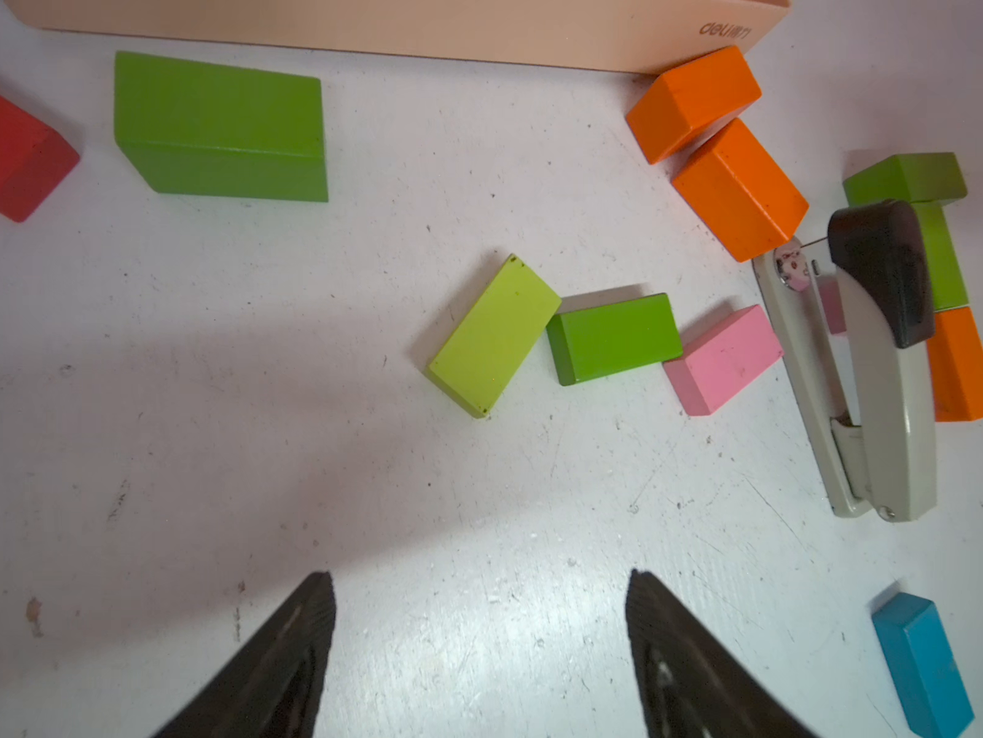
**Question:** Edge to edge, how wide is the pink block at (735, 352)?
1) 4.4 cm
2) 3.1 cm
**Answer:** 2

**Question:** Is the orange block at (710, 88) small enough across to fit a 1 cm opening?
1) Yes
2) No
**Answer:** 2

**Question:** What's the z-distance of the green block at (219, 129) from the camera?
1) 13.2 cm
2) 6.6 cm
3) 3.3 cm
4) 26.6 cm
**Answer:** 1

